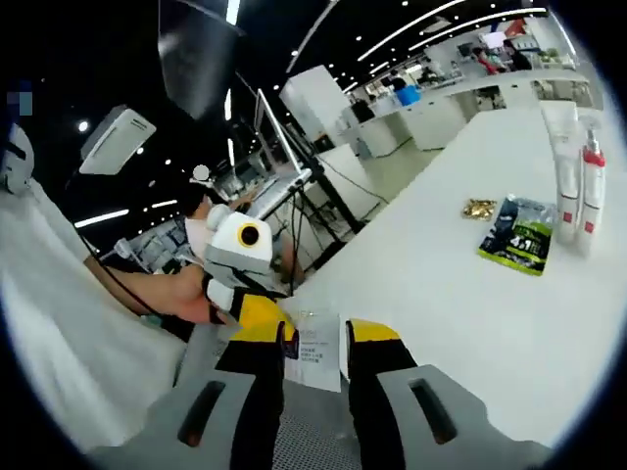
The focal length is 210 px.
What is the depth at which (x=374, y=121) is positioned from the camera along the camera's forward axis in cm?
322.9

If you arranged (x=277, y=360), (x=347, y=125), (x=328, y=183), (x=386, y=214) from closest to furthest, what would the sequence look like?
(x=277, y=360), (x=386, y=214), (x=328, y=183), (x=347, y=125)

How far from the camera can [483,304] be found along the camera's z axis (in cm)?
18.0

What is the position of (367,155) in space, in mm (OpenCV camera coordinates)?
(1100, -1583, 4032)

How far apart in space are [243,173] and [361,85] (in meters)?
4.05

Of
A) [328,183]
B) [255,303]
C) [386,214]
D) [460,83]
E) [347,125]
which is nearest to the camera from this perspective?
[255,303]

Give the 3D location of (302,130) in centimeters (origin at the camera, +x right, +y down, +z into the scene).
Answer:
(-34.7, -272.0, 515.6)

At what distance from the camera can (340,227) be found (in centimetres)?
218.4

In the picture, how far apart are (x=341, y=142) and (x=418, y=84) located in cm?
286.2

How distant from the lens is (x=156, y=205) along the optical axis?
4.10m

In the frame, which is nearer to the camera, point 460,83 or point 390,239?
point 390,239

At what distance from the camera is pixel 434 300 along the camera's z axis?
0.782 ft

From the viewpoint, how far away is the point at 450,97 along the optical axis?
1.78 meters

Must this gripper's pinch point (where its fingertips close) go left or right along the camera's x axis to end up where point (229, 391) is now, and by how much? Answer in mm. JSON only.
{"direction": "left", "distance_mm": 39}

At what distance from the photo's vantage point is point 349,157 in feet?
6.43

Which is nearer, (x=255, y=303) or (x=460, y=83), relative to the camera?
(x=255, y=303)

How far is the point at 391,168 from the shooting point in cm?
287.8

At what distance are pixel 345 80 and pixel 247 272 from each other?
613.5 centimetres

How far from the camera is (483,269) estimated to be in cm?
21.3

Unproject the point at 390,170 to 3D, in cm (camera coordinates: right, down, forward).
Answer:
(110.6, -88.5, 282.1)

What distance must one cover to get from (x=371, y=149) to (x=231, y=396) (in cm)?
419.2

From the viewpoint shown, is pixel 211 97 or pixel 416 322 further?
pixel 211 97

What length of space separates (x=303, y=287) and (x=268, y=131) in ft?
1.41

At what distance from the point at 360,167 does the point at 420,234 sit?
1.81 metres

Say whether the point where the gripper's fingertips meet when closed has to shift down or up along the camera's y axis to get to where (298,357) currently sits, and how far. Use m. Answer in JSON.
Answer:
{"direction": "down", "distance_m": 0.026}

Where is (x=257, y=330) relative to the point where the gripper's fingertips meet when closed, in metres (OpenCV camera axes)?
(-0.040, -0.006, -0.036)

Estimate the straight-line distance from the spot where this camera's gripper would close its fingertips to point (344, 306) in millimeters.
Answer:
228
